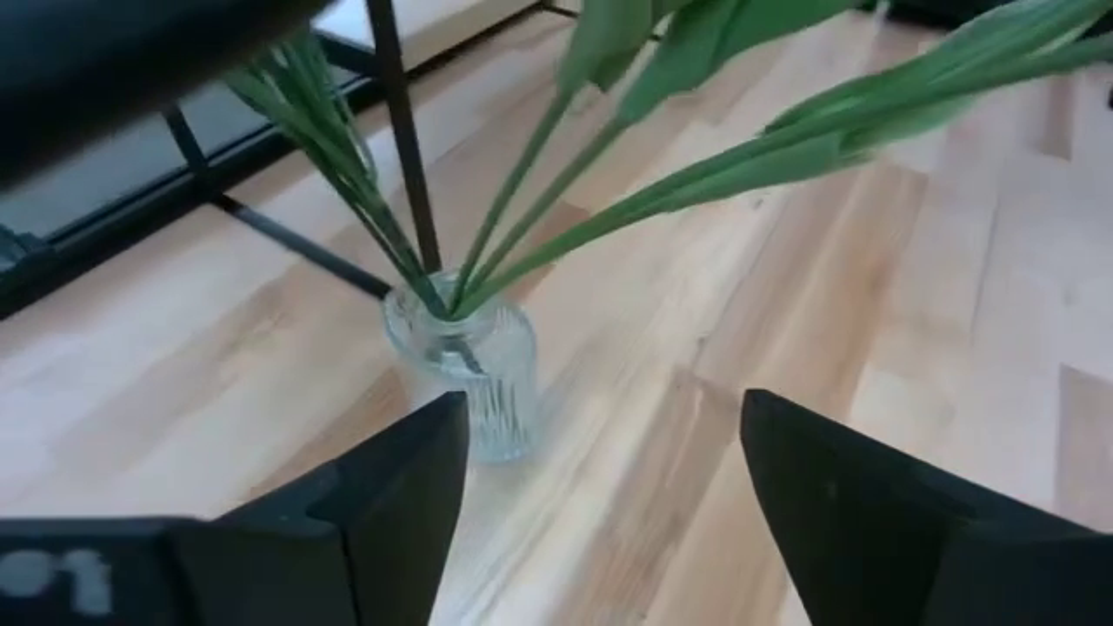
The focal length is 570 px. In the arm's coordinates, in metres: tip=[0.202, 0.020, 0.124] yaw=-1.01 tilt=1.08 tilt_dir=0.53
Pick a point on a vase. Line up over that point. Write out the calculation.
Vase: pixel (465, 369)
Spot straight below the gripper: (560, 617)
Error right in the image ~ -0.041 m
Error up in the image ~ 0.068 m
Image right, in the arm's axes = (cos(yaw), sin(yaw)) = (cos(-1.01), sin(-1.01)) = (0.532, -0.847)
Image up, in the arm's axes = (-sin(yaw), cos(yaw)) = (0.847, 0.532)
Move = error right * image right + error up * image up = -0.041 * (0.532, -0.847) + 0.068 * (0.847, 0.532) = (0.036, 0.071) m
New position = tip + move = (0.202, 0.020) + (0.036, 0.071) = (0.238, 0.091) m
Length of the move = sqrt(0.036**2 + 0.071**2) = 0.080 m
Already lined up (within 0.02 m)? 0.080 >= 0.02, so no
